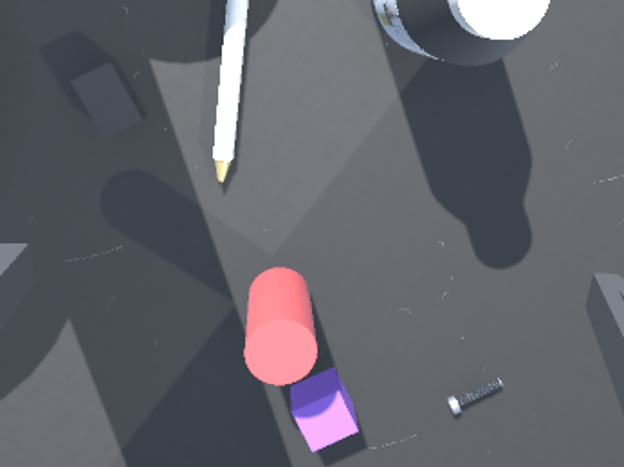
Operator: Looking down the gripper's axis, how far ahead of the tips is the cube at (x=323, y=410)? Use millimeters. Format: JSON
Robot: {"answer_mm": 153}
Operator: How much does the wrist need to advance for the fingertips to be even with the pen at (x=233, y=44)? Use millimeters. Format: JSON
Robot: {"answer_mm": 204}
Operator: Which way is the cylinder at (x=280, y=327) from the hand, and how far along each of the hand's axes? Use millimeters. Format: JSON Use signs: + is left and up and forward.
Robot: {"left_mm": 31, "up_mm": -114, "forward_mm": 129}
